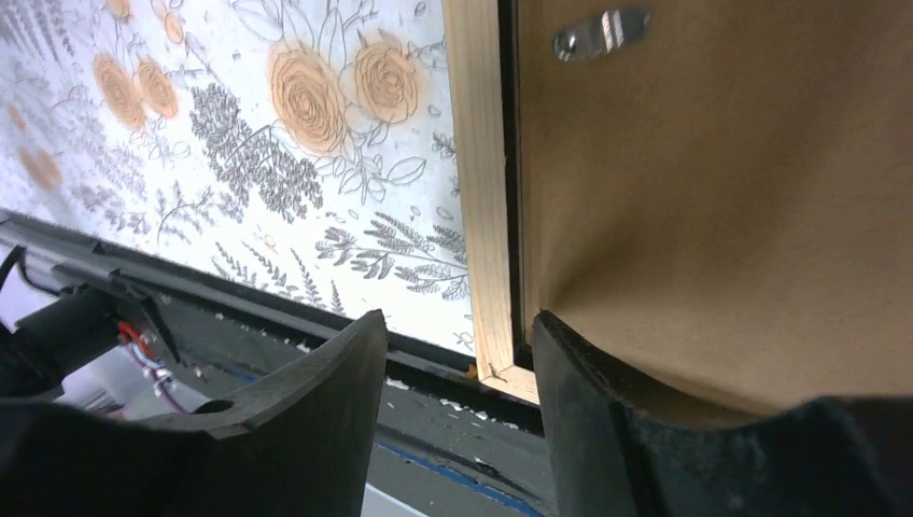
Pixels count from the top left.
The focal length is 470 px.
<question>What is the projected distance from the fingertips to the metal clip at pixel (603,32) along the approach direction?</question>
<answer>About 2.4 cm.</answer>
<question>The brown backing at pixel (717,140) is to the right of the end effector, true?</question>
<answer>yes</answer>
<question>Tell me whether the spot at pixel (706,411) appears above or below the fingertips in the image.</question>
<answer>In the image, the spot at pixel (706,411) is below the fingertips.</answer>
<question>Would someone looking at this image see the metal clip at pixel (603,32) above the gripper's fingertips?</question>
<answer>Yes.</answer>
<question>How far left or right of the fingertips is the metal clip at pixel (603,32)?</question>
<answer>Estimate: 3.3 cm right.</answer>
